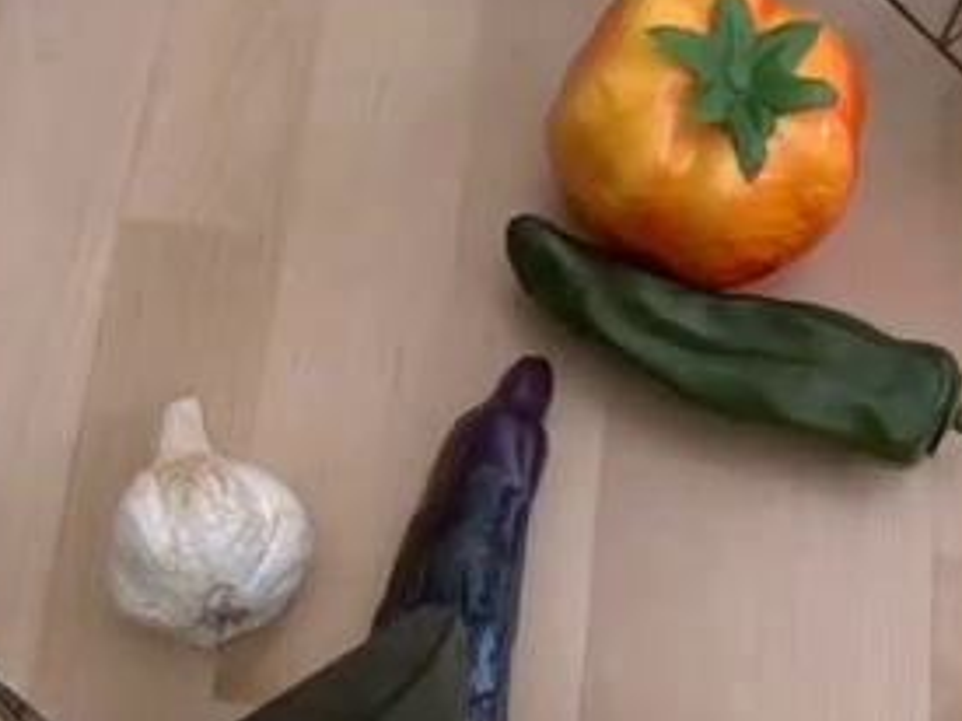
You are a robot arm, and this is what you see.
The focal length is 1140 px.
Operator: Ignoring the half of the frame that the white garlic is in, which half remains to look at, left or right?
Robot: right
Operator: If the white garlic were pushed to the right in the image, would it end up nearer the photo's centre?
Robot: yes
